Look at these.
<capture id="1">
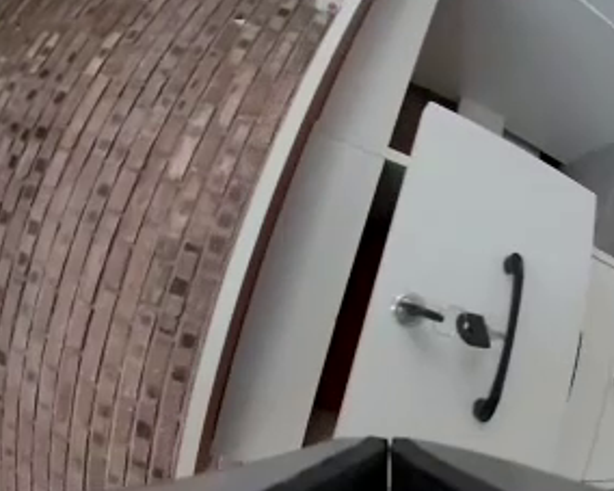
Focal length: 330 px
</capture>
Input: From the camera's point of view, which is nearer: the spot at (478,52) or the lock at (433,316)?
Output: The lock at (433,316)
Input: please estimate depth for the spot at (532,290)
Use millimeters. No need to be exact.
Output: 203 millimetres
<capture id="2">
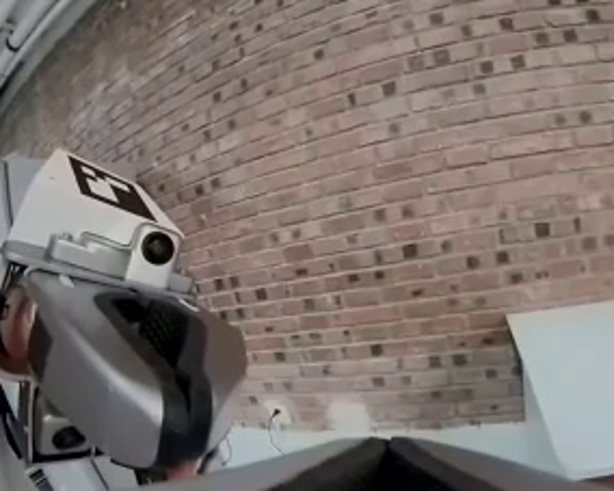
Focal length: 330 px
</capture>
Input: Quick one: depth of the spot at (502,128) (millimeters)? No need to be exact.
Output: 785 millimetres
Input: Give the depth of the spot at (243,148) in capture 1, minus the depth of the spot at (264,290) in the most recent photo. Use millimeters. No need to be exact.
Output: -261 millimetres
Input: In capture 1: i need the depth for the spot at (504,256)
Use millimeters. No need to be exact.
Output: 207 millimetres
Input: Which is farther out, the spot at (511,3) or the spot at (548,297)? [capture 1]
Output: The spot at (511,3)
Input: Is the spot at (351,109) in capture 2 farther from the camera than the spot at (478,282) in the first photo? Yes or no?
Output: Yes
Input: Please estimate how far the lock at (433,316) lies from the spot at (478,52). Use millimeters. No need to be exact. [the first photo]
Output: 808 millimetres
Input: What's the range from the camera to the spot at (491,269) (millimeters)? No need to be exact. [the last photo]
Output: 838 millimetres
